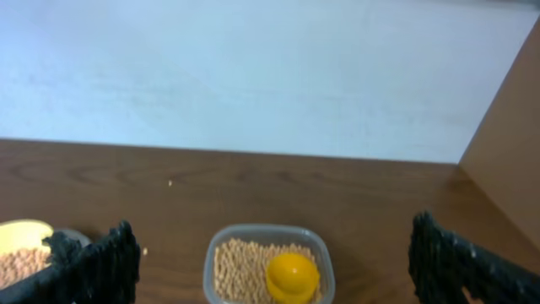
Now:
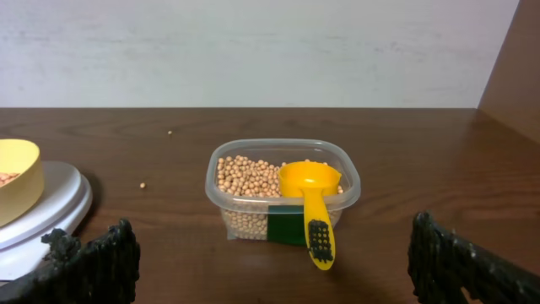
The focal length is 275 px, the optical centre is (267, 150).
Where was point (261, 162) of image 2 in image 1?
[252, 244]
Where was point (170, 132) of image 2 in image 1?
[170, 182]
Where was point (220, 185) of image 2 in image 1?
[216, 279]
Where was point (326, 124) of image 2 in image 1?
[317, 178]
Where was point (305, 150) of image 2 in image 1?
[291, 236]
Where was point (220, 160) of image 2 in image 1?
[216, 249]
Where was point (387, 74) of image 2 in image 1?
[378, 131]
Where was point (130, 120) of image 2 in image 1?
[133, 163]
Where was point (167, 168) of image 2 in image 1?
[168, 229]
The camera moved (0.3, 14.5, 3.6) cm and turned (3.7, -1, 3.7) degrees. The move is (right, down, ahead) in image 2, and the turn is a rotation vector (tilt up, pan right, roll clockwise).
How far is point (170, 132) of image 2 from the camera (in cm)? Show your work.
In image 1: (170, 182)
Lens distortion: small
With the camera's turn undone = (170, 182) rotated by (-3.7, 1, -3.7) degrees = (177, 206)
Shift in y = 206 - 132 = 74 px
Pixels from centre = 206 - 150 = 56 px
Depth = (focal length × move down - pixels from centre × move ahead) / shift = (275 × 14.5 - 56 × 3.6) / 74 = (3987.5 - 201.6) / 74 = 3785.9 / 74 = 51.2 cm
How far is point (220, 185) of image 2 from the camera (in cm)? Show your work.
In image 1: (216, 279)
Lens distortion: small
With the camera's turn undone = (216, 279) rotated by (-3.7, 1, -3.7) degrees = (229, 304)
Shift in y = 304 - 185 = 119 px
Pixels from centre = 304 - 150 = 154 px
Depth = (focal length × move down - pixels from centre × move ahead) / shift = (275 × 14.5 - 154 × 3.6) / 119 = (3987.5 - 554.4) / 119 = 3433.1 / 119 = 28.8 cm
